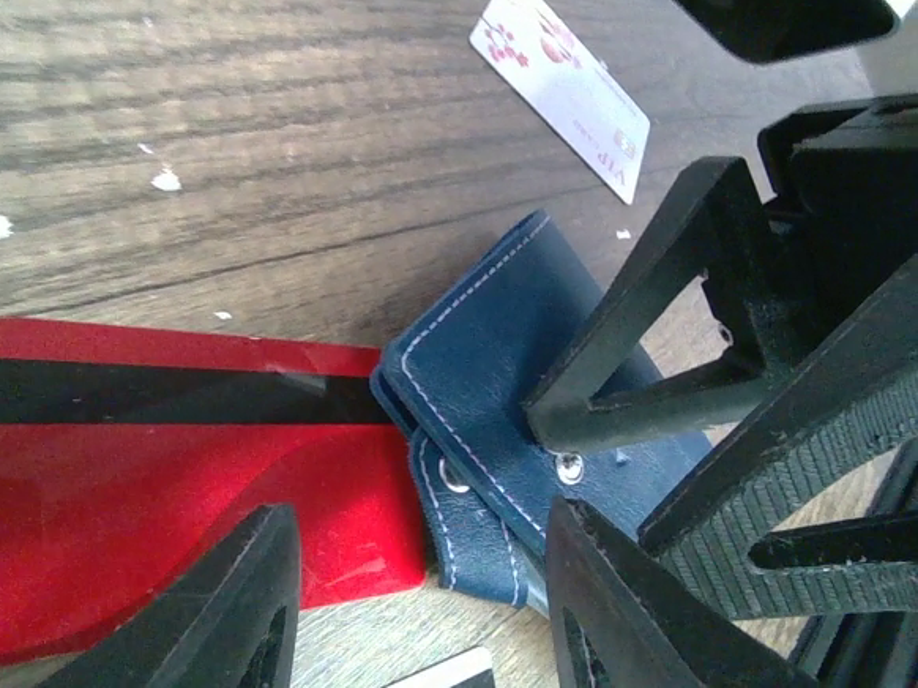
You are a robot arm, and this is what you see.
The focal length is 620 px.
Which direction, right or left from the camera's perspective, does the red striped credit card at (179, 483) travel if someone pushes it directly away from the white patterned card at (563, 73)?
Left.

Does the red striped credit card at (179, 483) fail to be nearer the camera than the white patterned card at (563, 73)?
No.

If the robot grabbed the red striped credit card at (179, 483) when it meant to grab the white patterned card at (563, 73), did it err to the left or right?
Left.

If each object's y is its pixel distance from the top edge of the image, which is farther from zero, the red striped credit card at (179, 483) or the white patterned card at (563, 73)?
The red striped credit card.

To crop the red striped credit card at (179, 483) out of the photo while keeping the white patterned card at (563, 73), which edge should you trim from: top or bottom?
Bottom.

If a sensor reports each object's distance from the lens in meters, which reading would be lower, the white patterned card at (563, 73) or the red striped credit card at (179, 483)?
The red striped credit card.

